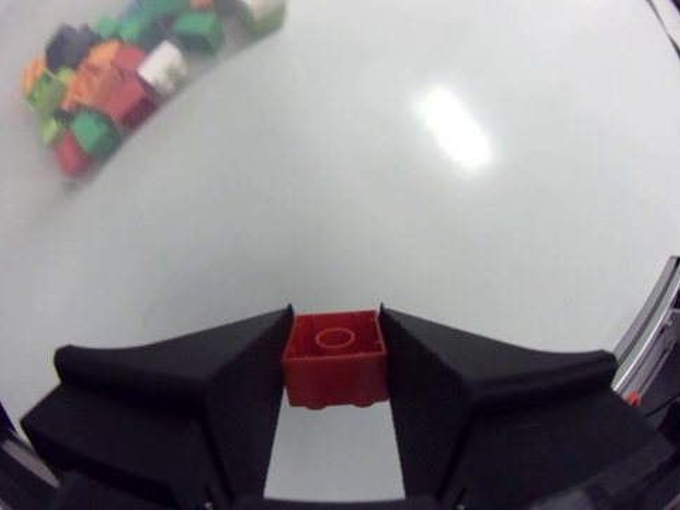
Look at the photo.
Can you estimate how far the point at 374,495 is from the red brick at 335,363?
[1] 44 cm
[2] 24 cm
[2]

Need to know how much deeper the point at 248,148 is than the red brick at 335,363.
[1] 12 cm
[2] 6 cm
[1]

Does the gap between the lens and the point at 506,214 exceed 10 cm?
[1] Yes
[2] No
[1]

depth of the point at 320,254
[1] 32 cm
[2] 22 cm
[2]

